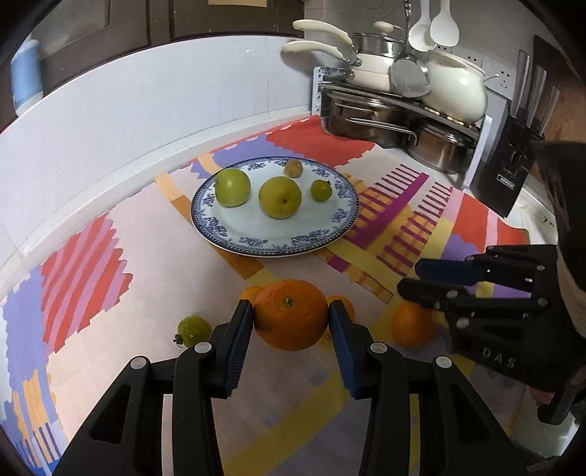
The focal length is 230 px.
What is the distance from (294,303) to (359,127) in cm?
44.8

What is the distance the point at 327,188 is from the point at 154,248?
23.1cm

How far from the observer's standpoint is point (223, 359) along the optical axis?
0.071 metres

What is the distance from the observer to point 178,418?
42 millimetres

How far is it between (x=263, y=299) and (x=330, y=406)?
0.102 m

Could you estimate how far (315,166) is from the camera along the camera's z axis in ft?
1.127

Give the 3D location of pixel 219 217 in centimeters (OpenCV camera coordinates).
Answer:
(-8.7, -3.8, 26.4)

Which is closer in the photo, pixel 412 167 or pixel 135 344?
pixel 135 344

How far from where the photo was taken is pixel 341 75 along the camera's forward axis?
0.446 meters

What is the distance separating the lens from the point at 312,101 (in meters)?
0.463

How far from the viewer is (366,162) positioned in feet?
1.277

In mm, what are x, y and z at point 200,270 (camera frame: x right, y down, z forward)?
(-93, 22, 218)

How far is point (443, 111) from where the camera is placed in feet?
0.944

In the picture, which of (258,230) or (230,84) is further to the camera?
(230,84)

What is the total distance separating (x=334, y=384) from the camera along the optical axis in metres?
0.145

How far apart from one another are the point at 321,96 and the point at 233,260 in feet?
1.521

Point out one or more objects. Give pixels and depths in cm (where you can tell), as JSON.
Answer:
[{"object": "black knife block", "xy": [505, 179]}, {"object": "low white wall", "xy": [146, 121], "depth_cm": 26.9}, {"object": "small green fruit", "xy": [193, 331], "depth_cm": 15.3}, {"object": "blue-rimmed plate", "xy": [329, 227], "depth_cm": 24.8}, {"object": "small brown fruit", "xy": [293, 168], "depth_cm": 32.3}]

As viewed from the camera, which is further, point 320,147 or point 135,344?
point 320,147
